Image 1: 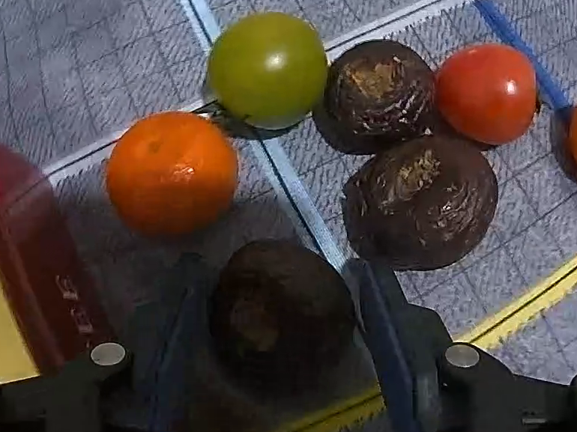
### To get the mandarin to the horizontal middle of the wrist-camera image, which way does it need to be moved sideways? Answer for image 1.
right

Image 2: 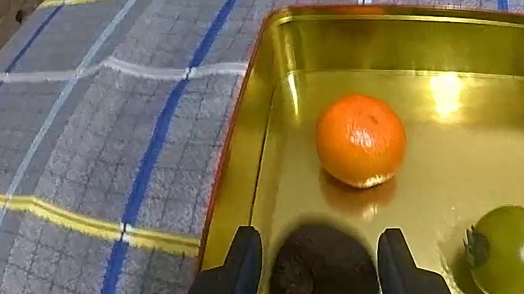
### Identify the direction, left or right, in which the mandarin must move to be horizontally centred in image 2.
left

